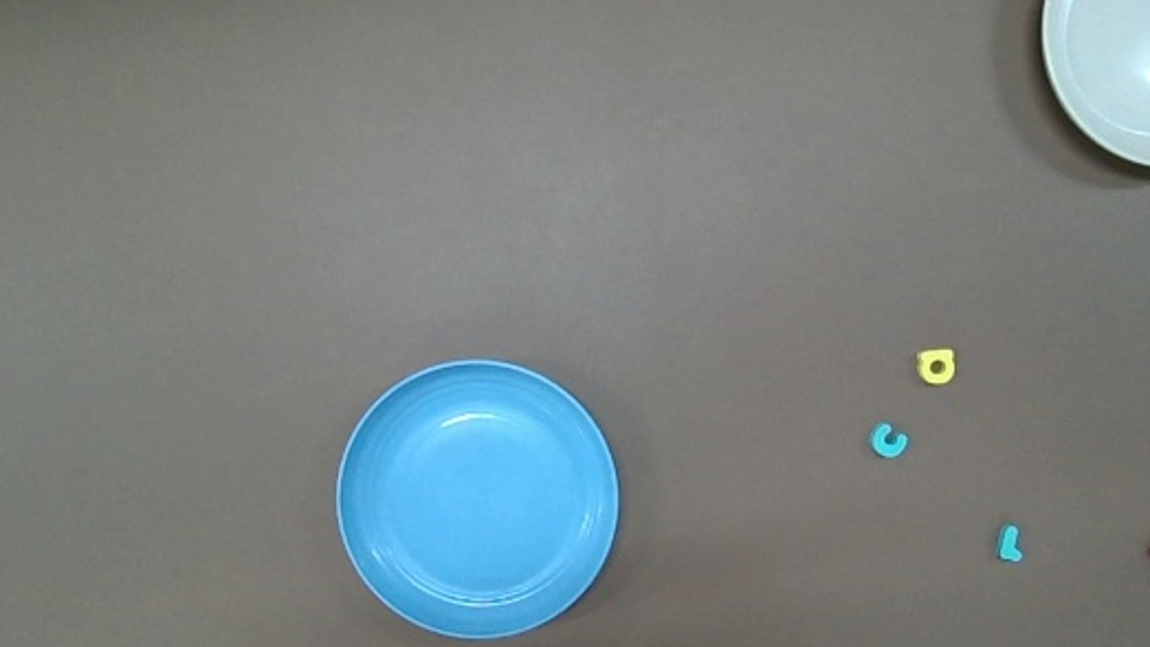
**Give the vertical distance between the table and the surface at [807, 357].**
0 mm.

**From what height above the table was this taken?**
617 mm.

